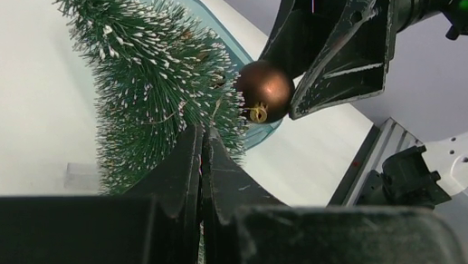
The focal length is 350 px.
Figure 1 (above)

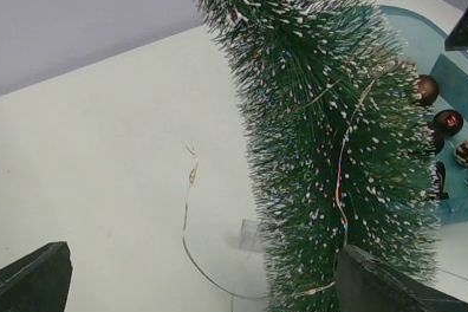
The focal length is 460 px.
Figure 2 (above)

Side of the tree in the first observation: left.
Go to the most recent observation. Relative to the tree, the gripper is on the left.
